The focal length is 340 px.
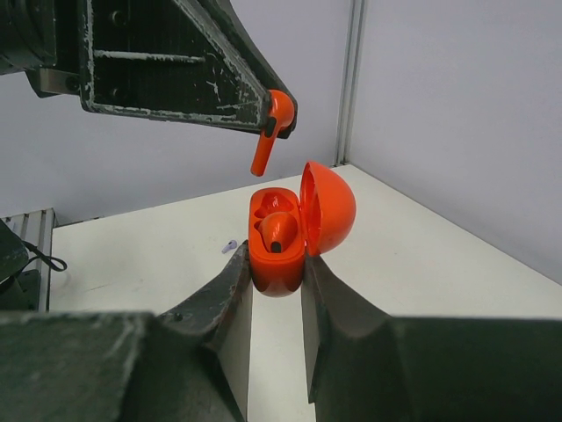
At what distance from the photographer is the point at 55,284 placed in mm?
509

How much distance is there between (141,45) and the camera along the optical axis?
0.143 meters

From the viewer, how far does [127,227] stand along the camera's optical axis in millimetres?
645

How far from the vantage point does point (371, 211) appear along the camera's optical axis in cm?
71.4

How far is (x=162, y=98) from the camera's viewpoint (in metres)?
0.143

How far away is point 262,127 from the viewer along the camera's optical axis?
0.419 feet

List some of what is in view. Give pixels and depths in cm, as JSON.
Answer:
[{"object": "orange charging case", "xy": [279, 249], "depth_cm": 11.9}]

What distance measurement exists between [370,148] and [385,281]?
455 mm

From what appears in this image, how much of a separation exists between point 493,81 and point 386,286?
394 millimetres

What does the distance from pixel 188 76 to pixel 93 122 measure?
2.079ft

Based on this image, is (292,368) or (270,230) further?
(292,368)

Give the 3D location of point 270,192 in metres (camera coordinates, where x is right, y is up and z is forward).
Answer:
(-0.005, 0.009, 0.146)

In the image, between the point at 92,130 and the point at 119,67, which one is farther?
the point at 92,130

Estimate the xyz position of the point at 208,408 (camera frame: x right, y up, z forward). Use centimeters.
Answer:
(-1.4, -3.8, 6.6)

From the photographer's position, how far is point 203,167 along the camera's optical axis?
32.15 inches

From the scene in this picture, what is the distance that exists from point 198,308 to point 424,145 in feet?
2.453

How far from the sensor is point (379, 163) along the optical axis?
0.870m

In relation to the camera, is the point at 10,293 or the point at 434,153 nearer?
the point at 10,293
